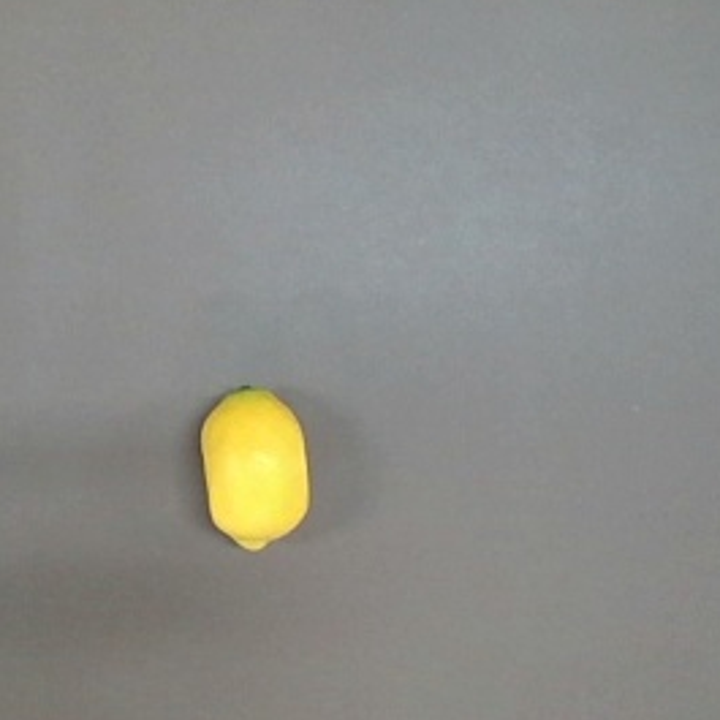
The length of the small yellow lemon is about 8.6 centimetres.
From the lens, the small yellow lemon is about 57.0 centimetres away.
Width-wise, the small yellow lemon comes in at 5.7 centimetres.
